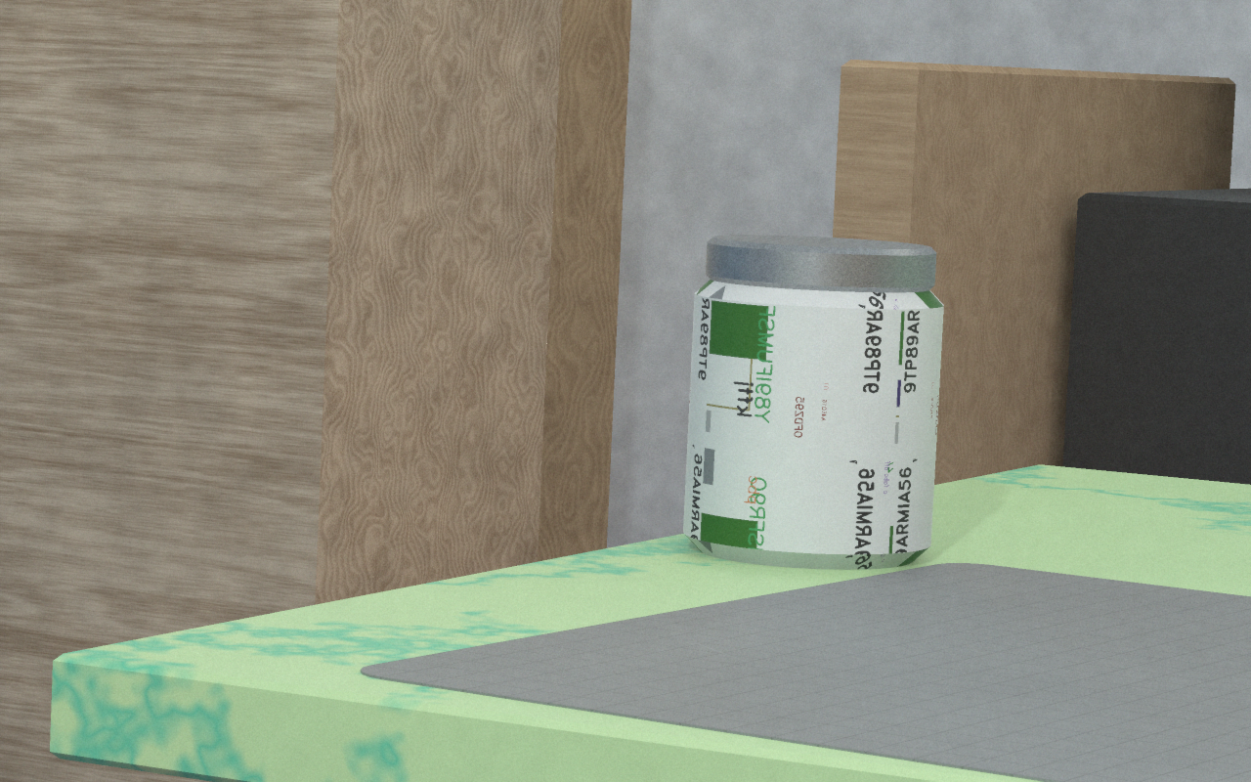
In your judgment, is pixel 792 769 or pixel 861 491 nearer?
pixel 792 769

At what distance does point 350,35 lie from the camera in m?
2.472

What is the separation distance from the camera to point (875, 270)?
132.6 centimetres

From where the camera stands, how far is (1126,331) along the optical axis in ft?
7.748

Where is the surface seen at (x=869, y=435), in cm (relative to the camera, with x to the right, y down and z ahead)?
(8.3, 1.5, 132.7)

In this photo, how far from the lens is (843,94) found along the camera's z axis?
2.192m

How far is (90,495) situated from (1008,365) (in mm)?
630

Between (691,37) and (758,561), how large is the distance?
2.518m

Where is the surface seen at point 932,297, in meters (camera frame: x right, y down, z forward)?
(0.106, -0.032, 1.351)

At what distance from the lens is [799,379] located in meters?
1.322

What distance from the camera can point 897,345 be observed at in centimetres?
132.9

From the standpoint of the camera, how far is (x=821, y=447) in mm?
1324

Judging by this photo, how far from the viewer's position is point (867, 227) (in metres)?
2.190

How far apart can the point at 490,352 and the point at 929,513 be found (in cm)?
132.5

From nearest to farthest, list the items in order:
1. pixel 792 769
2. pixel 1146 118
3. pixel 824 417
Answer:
pixel 792 769
pixel 824 417
pixel 1146 118

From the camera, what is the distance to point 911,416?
133.7cm

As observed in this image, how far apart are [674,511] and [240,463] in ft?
4.556

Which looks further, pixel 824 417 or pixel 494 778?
pixel 824 417

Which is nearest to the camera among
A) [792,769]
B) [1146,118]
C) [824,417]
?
[792,769]

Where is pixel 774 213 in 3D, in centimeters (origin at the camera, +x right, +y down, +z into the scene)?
(14.7, -17.5, 388.0)

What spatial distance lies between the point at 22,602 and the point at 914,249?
136.4 cm

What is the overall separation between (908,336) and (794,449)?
0.181 feet
